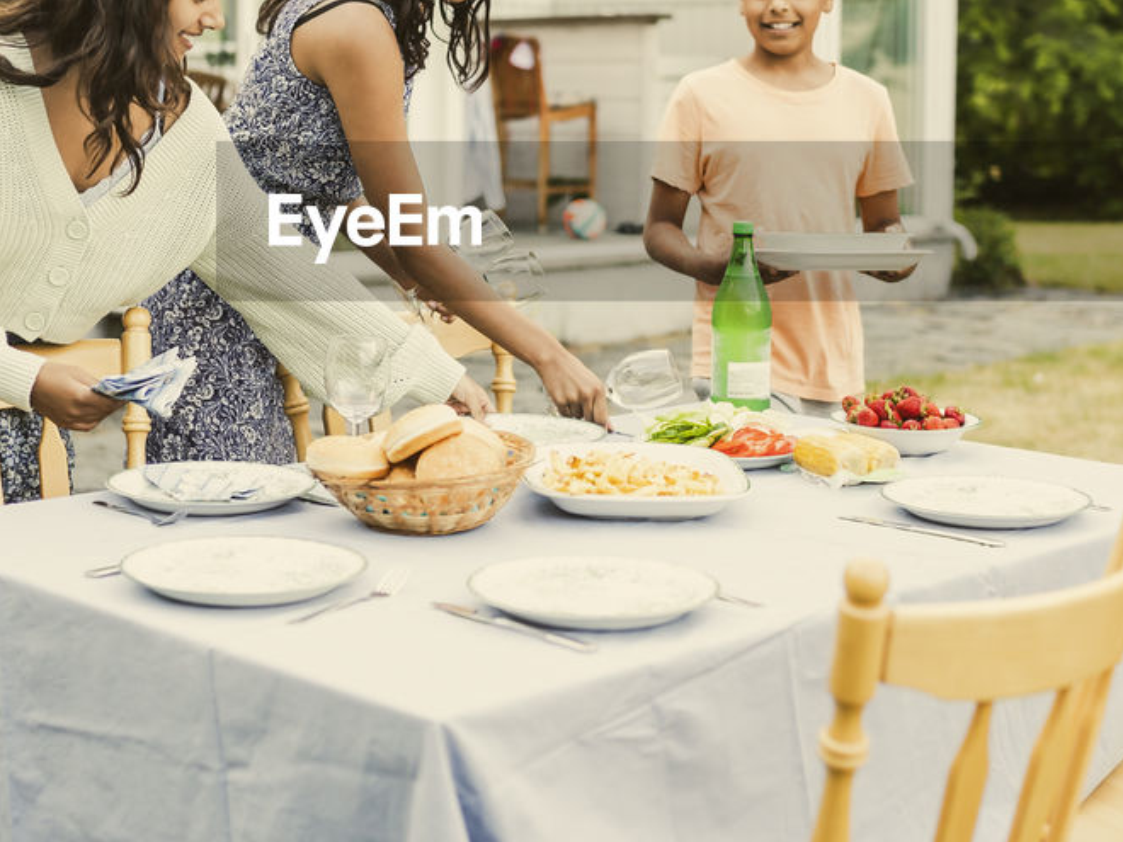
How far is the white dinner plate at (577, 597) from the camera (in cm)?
199.4
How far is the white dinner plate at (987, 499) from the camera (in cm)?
250.6
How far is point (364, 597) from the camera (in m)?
2.064
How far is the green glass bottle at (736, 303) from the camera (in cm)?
313.3
